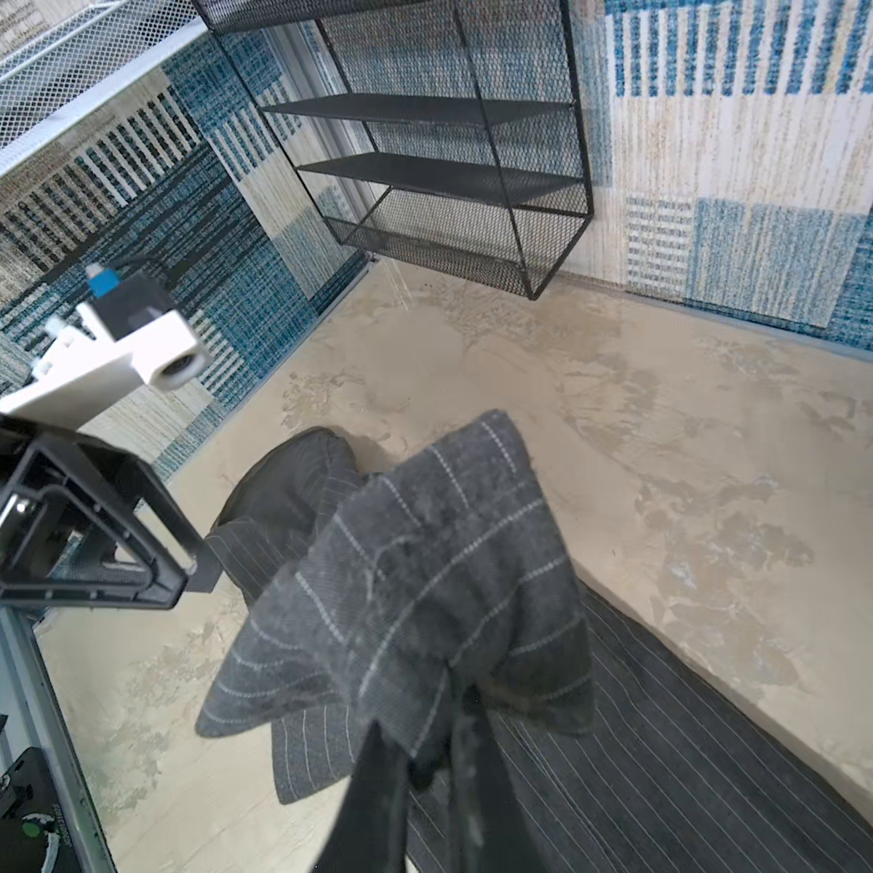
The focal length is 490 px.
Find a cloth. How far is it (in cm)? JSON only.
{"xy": [432, 589], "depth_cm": 8.8}
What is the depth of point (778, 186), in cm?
41.1
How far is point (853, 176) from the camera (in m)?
0.373
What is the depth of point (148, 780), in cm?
44.6
